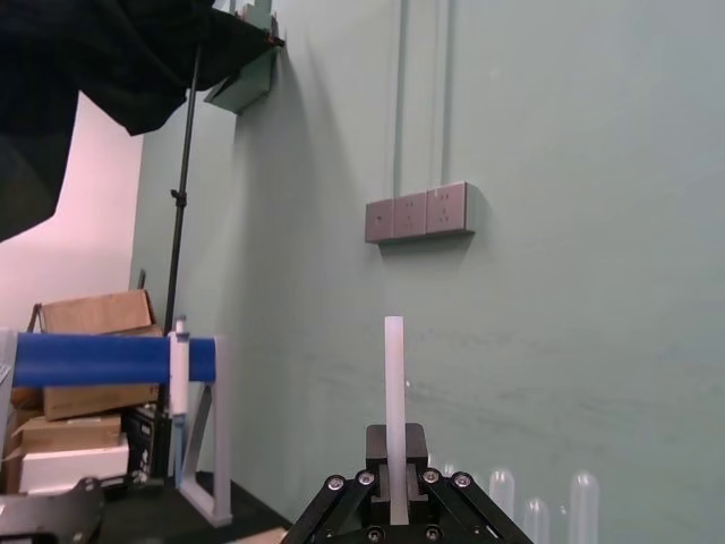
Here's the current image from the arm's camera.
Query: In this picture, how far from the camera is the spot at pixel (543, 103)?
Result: 723 mm.
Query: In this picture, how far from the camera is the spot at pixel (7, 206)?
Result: 1089 mm.
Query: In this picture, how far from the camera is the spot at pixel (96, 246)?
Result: 2400 mm.
